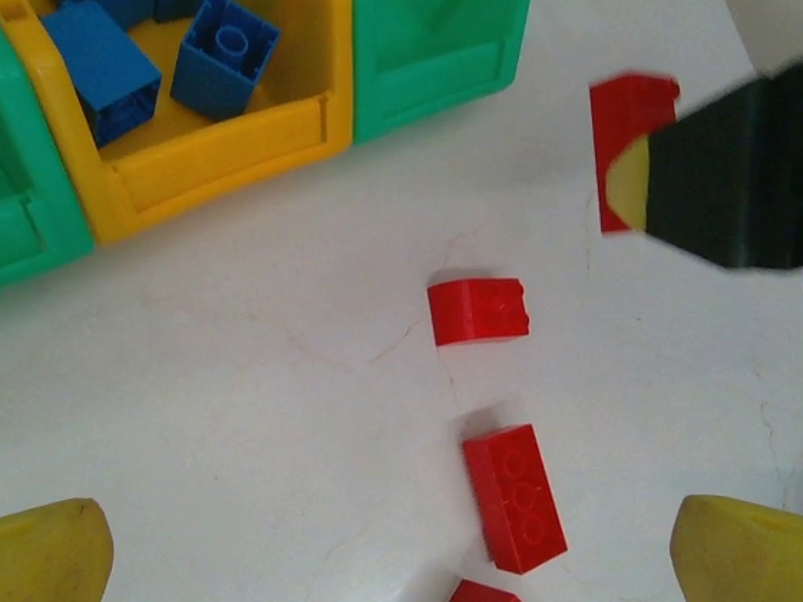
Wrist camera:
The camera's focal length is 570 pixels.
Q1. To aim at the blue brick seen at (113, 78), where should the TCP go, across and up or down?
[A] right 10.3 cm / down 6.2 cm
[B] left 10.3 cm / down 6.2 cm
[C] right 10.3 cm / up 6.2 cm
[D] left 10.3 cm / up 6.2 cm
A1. D

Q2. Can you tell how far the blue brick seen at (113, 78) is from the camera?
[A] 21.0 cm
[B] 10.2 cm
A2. A

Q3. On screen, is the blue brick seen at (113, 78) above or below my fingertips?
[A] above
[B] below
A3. A

